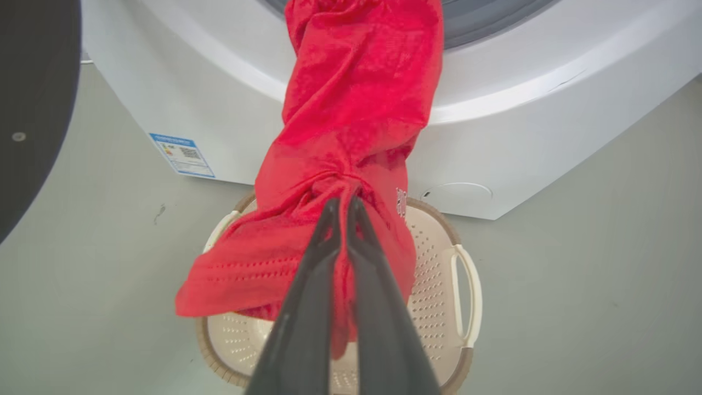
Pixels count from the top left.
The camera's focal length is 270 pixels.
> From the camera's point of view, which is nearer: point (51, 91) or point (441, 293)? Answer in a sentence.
Of point (51, 91) and point (441, 293), the one in front from the camera's view is point (51, 91).
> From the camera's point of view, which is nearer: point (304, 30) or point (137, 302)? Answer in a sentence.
Of point (304, 30) and point (137, 302), the one in front from the camera's view is point (304, 30).
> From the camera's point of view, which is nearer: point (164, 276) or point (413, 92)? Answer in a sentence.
Of point (164, 276) and point (413, 92), the one in front from the camera's view is point (413, 92).
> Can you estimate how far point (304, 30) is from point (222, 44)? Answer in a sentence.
distance from point (222, 44) to point (304, 30) is roughly 0.123m
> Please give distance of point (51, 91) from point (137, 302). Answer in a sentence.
Point (51, 91) and point (137, 302) sit about 0.354m from each other.
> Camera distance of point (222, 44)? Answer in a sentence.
Measured from the camera, point (222, 44) is 0.281m away.
